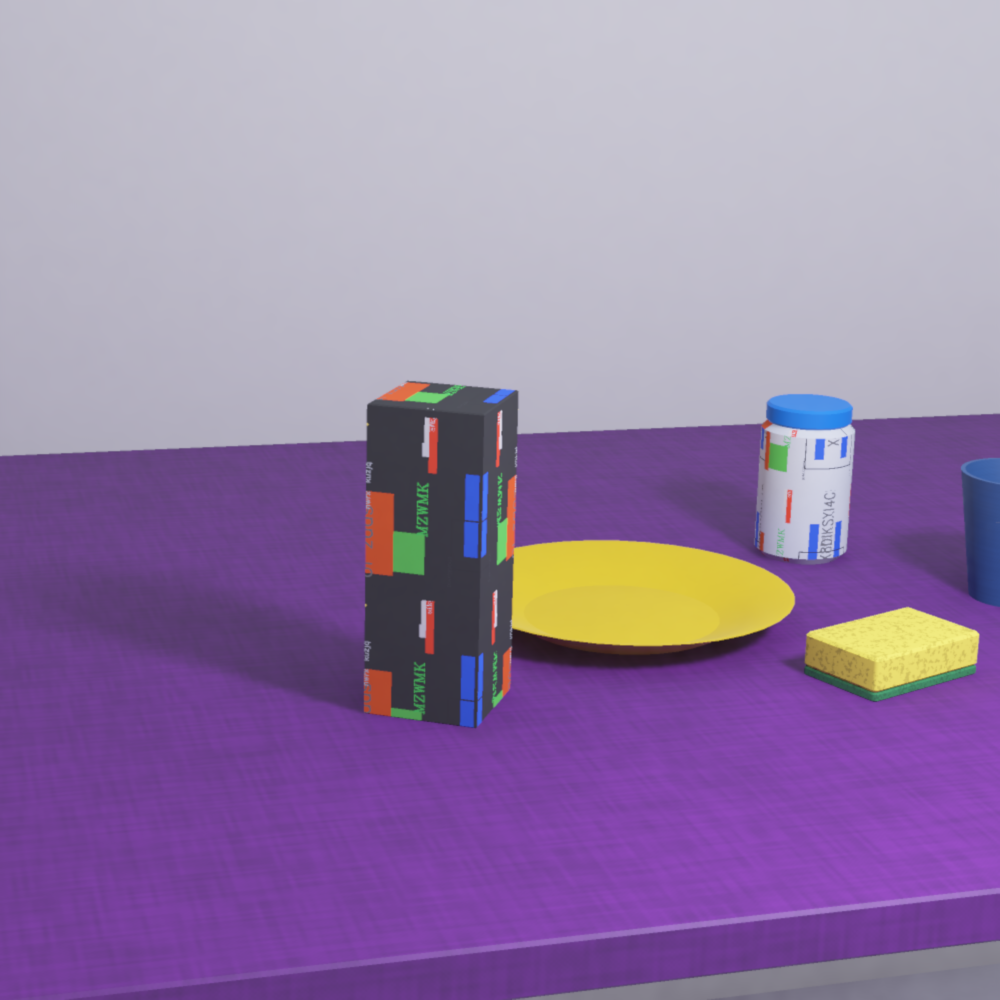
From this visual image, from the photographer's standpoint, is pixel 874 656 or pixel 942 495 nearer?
pixel 874 656

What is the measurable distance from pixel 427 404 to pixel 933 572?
0.534 metres

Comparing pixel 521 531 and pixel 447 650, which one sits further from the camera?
pixel 521 531

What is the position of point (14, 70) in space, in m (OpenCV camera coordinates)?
(-0.414, -0.367, 1.772)

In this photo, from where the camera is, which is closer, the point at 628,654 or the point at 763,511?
the point at 628,654

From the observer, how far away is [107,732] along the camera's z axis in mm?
1227

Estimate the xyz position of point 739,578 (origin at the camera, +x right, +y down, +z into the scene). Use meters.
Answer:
(0.173, 0.057, 1.499)

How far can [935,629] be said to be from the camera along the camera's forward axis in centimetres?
136.0

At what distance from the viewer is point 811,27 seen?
77.30 inches

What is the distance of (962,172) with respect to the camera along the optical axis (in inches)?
80.59

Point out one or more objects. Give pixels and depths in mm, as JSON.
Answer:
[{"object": "sponge", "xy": [891, 654], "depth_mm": 1310}, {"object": "plate", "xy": [640, 596], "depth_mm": 1494}]

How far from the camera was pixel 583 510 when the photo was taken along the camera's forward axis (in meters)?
1.729

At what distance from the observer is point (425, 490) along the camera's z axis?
121.9 centimetres

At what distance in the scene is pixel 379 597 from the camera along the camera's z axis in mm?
1245

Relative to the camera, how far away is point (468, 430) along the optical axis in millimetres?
1202

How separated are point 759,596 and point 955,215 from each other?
2.426 feet

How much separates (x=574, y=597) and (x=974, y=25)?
2.779 ft

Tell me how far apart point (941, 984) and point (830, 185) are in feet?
2.903
